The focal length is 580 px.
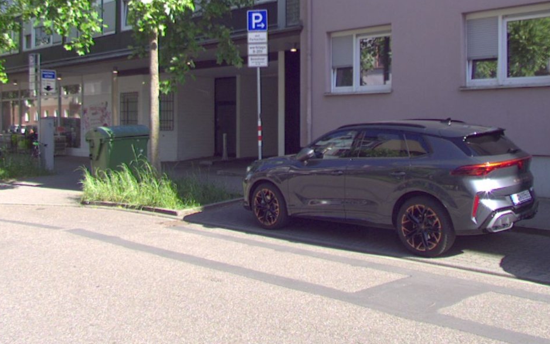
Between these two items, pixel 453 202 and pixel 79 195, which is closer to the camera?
pixel 453 202

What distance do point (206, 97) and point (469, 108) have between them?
13919mm

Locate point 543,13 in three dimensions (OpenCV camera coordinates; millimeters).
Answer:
(4820, -2753, 10277)

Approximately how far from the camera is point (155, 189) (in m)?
11.6

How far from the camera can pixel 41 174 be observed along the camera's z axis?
57.8 feet

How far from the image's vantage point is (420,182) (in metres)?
7.08

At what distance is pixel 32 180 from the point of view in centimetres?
1708

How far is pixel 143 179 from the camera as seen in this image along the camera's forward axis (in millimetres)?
13260

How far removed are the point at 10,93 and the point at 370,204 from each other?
2786 cm

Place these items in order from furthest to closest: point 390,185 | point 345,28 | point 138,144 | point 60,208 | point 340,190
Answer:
point 138,144
point 345,28
point 60,208
point 340,190
point 390,185

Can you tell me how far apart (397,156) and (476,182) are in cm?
181

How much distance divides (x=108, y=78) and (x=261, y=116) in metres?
6.53

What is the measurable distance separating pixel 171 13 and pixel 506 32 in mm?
6367

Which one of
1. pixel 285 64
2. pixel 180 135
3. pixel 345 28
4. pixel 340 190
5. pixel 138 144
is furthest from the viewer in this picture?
pixel 180 135

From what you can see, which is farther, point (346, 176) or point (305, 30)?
point (305, 30)

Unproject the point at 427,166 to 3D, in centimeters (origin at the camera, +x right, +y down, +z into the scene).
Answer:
(184, -7, 705)

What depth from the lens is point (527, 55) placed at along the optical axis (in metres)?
14.6

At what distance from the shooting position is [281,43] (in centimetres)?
1521

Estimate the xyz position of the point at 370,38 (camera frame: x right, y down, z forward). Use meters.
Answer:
(2.13, -2.90, 12.86)

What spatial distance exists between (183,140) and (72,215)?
11.6m

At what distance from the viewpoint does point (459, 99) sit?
11256 millimetres

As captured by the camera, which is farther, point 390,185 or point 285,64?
point 285,64

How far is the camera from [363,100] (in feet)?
42.0
